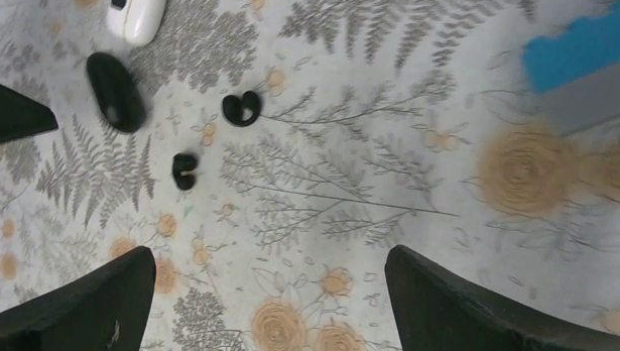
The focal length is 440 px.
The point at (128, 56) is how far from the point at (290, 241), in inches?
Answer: 7.9 inches
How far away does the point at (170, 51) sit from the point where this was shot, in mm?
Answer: 323 millimetres
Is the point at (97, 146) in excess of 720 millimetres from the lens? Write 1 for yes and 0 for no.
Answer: 0
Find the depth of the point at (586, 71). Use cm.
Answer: 18.5 centimetres
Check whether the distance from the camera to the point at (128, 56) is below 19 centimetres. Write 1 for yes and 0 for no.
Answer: 0
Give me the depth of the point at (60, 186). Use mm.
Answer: 378 millimetres
